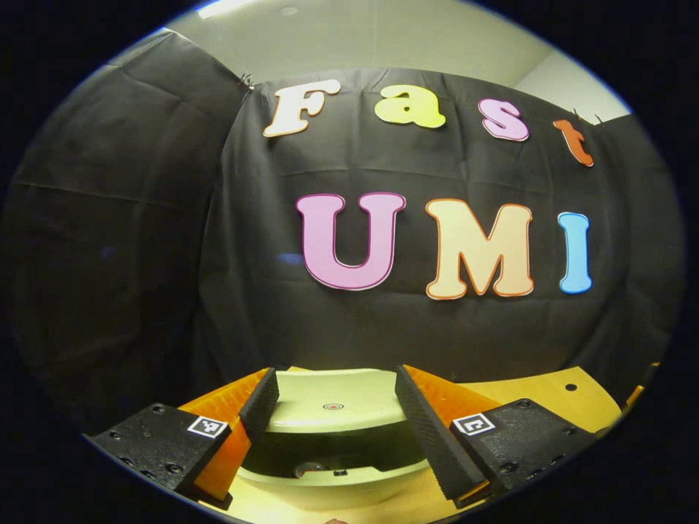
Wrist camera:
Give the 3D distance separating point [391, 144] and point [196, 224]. Measured in 3D, the distance from point [391, 144] to point [196, 224] is 0.661 metres.
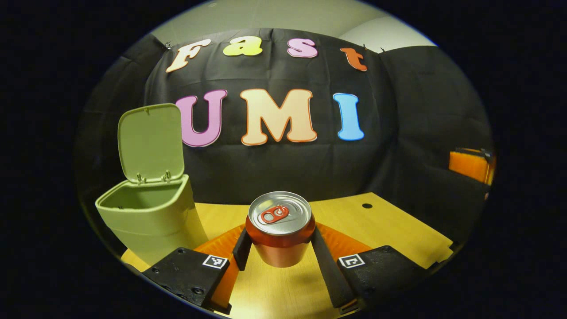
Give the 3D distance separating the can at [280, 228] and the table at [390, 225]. Measured in 3D, the distance from the can at [280, 228] to the table at [390, 225] is 0.531 metres.
